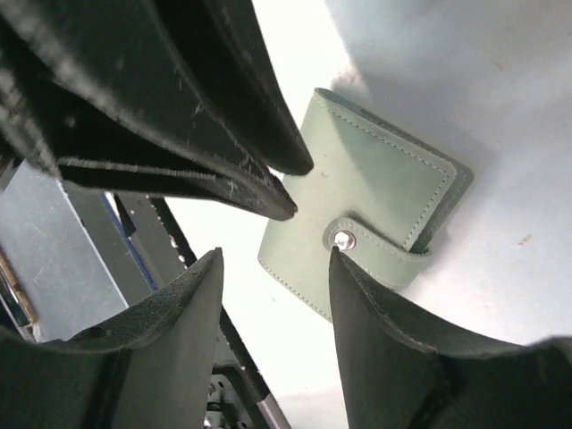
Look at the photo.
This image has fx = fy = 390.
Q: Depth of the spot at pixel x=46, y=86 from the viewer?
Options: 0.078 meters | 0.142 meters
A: 0.078 meters
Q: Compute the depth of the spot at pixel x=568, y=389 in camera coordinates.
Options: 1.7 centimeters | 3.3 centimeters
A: 3.3 centimeters
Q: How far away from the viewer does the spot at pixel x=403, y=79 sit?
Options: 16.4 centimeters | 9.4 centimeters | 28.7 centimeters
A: 16.4 centimeters
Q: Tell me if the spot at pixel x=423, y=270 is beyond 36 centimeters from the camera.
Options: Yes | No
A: No
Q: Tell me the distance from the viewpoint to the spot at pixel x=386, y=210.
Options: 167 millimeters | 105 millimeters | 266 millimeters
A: 167 millimeters
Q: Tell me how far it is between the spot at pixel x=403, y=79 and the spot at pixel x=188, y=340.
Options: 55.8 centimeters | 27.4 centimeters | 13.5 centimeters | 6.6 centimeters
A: 13.5 centimeters
